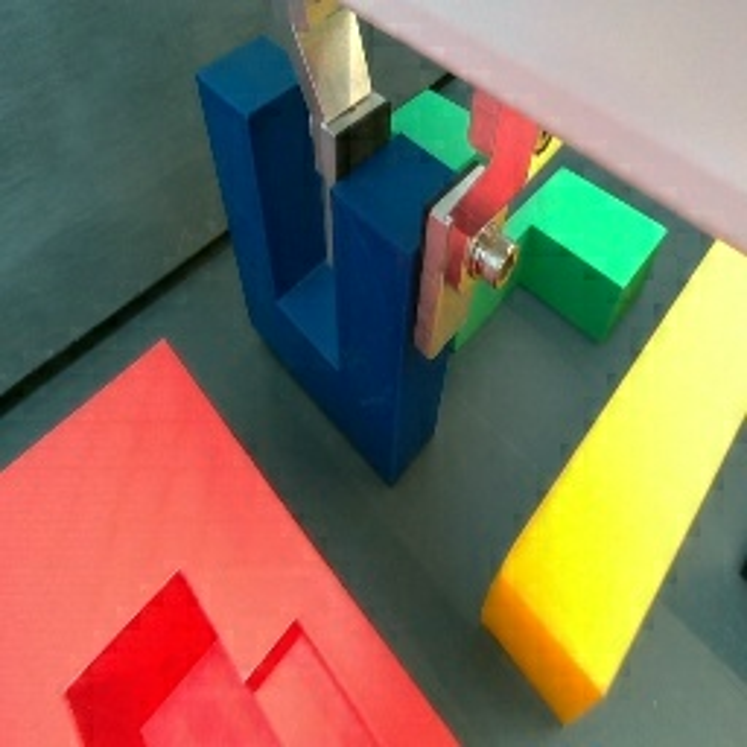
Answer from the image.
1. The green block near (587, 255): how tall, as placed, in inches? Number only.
1.2
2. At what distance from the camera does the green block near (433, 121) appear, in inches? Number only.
11.0
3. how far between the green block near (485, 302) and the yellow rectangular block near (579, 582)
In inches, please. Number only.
4.7
